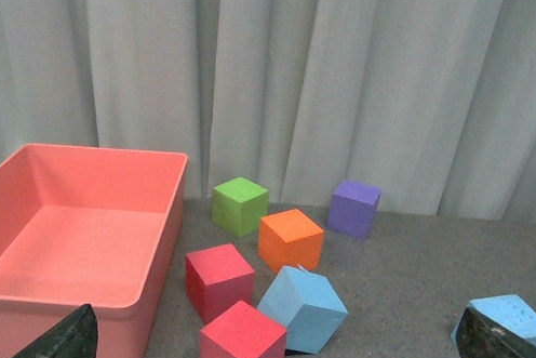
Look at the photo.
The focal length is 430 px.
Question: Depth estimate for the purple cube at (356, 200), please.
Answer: About 627 mm

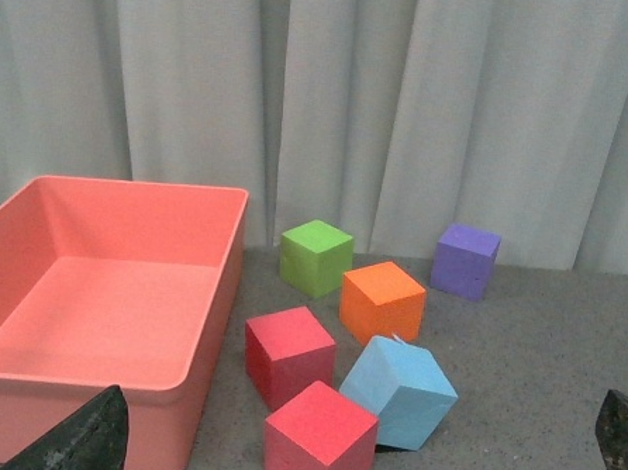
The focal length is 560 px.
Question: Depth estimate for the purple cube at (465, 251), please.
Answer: About 626 mm

